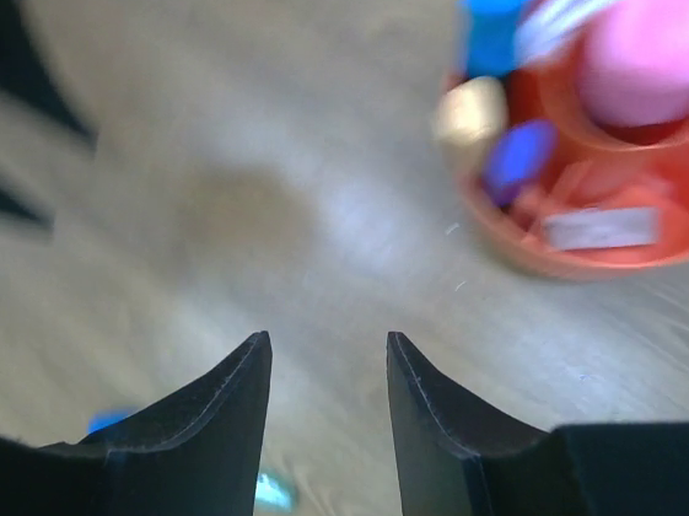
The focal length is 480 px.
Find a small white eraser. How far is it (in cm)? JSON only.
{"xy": [591, 227], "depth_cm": 26.8}
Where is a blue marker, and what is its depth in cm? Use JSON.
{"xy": [495, 6], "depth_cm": 18.5}
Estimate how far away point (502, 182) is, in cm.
20.9
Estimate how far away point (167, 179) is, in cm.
35.6
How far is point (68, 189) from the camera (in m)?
0.374
